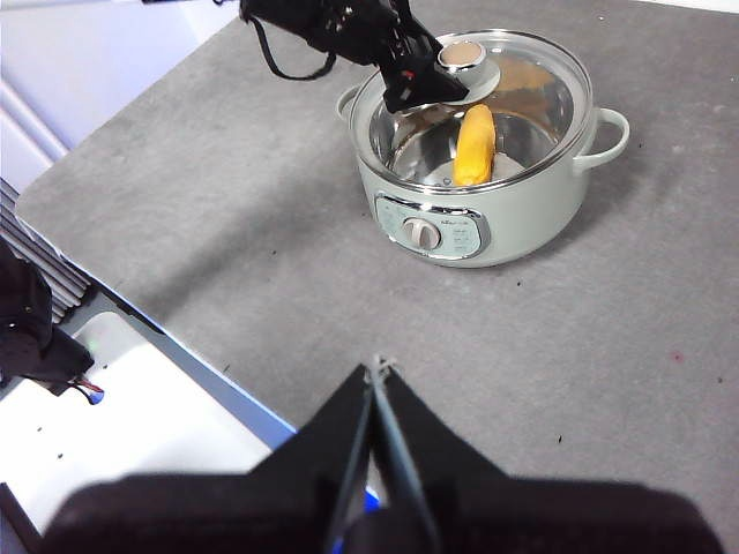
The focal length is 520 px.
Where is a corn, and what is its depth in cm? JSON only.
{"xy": [475, 144], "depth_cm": 54.7}
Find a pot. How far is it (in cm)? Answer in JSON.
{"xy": [484, 218], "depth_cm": 48.7}
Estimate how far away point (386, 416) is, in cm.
10.1
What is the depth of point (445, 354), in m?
0.529
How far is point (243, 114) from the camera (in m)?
0.833
